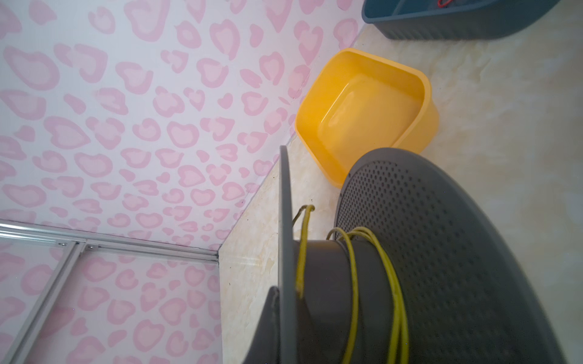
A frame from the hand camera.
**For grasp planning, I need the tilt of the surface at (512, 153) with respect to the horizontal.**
0°.

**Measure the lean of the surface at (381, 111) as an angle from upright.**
87°.

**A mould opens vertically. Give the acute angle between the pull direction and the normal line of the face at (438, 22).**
79°.

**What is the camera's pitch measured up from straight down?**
56°.

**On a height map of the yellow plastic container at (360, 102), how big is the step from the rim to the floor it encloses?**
6.3 cm.

